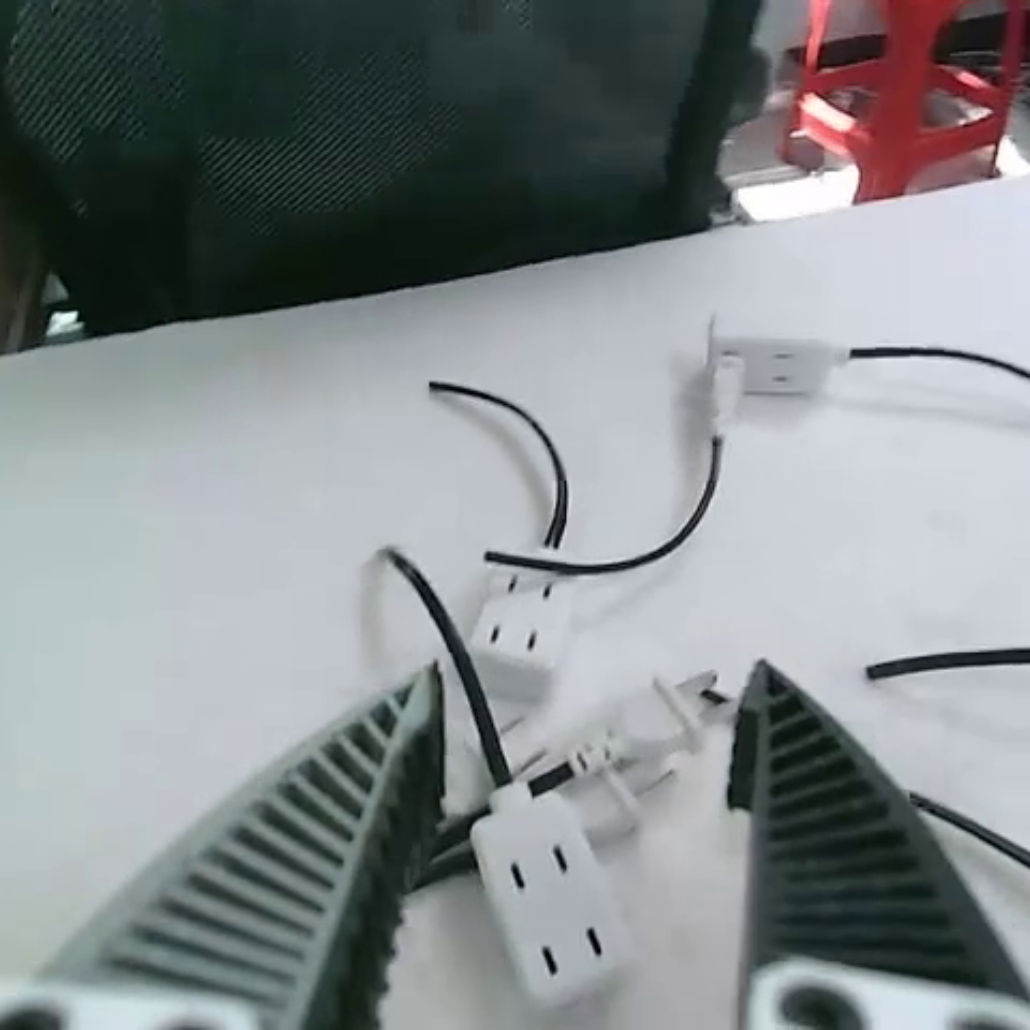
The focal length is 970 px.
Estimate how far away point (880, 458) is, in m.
0.373
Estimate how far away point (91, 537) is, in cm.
41.2
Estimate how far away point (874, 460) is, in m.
0.372
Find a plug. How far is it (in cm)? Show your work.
Location: (548, 889)
Edges: (494, 910), (601, 870)
Apparent span = √((601 - 494)² + (910 - 870)²) = 114 px
True span ≈ 3.0 cm
Depth = focal length · true span / apparent span = 970 · 3.0 / 114 = 25.5 cm
